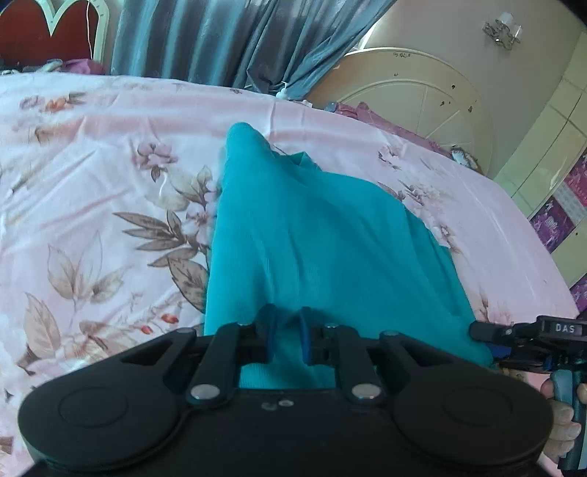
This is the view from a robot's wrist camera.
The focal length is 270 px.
What's the depth of the spot at x=500, y=122 in this frame (m)?
=> Roughly 1.57 metres from the viewpoint.
Which one is deeper in the image, the spot at x=270, y=87 or the spot at x=458, y=226?
=> That would be the spot at x=270, y=87.
What's the distance between the spot at x=379, y=68 and the spot at x=458, y=226 (m)?
=> 1.39 metres or so.
How distant is the spot at x=466, y=72 from the spot at x=296, y=40 (m)?
=> They're about 1.20 metres apart.
What depth would a depth sensor at the camera report for the spot at x=296, y=40 (m)?
=> 1.14 metres from the camera.
Give me the range from the camera to the spot at x=392, y=36. Measure in m.
=> Around 1.14 metres.
Is distance camera to the spot at x=379, y=68 smaller than 2 metres? Reply YES or NO.
=> YES
Let me know the depth of the spot at x=466, y=72. Measure in m.
=> I'd say 1.27 metres.
